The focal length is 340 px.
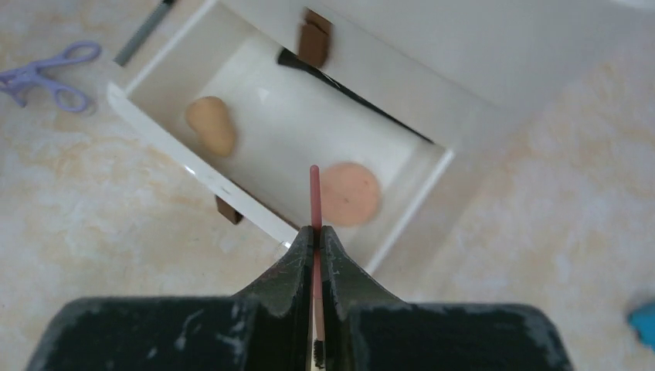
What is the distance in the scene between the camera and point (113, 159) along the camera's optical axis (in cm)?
33.3

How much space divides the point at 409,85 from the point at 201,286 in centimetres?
24.8

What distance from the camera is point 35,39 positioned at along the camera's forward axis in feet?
1.20

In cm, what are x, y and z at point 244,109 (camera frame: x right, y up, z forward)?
(-8.3, 7.8, 33.2)

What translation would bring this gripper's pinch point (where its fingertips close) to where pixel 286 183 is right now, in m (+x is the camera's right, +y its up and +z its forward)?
(-0.035, 0.024, 0.169)

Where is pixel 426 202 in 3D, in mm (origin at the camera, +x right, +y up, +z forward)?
(94, -14, 318)

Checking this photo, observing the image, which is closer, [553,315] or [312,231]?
[312,231]

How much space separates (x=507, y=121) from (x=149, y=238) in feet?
1.02

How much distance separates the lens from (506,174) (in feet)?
1.06

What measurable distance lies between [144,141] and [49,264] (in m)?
0.14

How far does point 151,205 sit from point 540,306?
374 mm

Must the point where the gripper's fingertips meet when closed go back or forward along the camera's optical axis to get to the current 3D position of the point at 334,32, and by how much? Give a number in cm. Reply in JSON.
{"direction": "forward", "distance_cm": 5.8}

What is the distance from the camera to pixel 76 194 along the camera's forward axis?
0.33 meters

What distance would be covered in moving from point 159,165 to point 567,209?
398 mm

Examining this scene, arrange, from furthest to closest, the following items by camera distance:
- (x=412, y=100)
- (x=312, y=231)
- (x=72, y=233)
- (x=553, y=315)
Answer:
1. (x=72, y=233)
2. (x=553, y=315)
3. (x=412, y=100)
4. (x=312, y=231)

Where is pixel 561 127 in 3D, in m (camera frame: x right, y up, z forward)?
(0.234, 0.060, 0.332)

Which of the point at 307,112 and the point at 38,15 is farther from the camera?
the point at 38,15

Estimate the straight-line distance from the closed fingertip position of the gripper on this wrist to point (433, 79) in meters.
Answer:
0.11

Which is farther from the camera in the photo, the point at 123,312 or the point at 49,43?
the point at 49,43

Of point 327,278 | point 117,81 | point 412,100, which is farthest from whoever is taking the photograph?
point 117,81

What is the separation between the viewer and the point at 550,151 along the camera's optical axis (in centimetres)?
32.7

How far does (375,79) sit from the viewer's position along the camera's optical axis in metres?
0.22

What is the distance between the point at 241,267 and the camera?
30.9cm

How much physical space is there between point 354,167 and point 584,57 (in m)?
0.20

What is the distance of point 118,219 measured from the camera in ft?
1.05

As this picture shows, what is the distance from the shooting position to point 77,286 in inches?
12.13

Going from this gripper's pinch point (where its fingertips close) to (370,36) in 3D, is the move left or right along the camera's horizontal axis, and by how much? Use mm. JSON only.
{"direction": "right", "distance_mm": 28}
